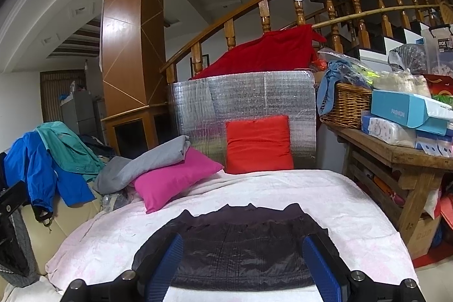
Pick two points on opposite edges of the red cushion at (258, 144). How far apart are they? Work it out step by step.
Physical size ≈ 38.7 cm
Edges: (227, 147), (289, 142)
Apparent size = √((289 − 227)² + (147 − 142)²) = 62 px
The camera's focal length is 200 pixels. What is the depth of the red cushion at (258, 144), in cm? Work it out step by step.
Depth = focal length × physical size ÷ apparent size = 200 × 38.7 ÷ 62 = 124.8 cm
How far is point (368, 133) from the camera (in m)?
0.69
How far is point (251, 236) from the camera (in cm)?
48.9
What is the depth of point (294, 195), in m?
0.79
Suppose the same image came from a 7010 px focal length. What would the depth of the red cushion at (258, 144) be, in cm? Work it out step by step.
Depth = focal length × physical size ÷ apparent size = 7010 × 38.7 ÷ 62 = 4375.6 cm
